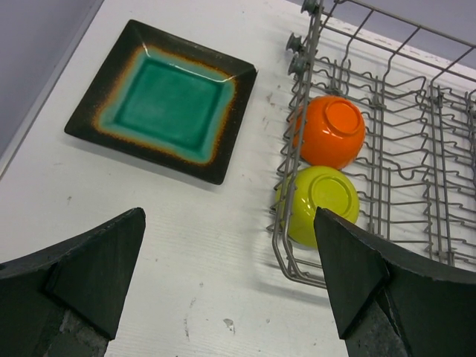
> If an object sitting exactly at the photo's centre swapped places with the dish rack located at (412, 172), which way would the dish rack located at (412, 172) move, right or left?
Left.
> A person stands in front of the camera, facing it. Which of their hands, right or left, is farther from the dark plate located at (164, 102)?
Left.
